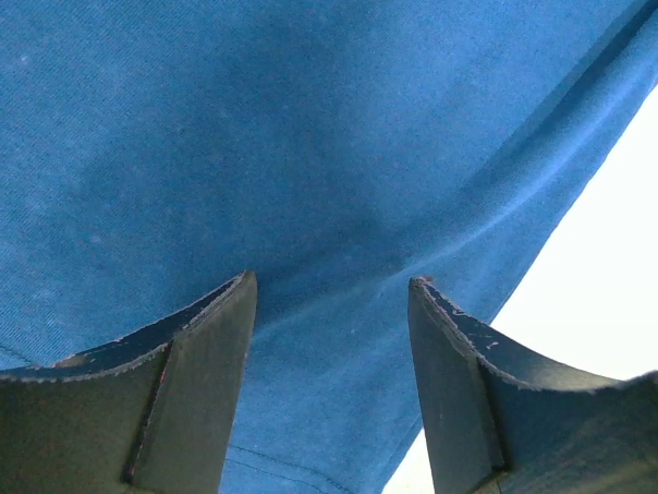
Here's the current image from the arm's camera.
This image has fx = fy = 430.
Measure the gap from the fingertips to the blue cloth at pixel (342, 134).
1. 2.0 inches 2. 4.5 inches
1
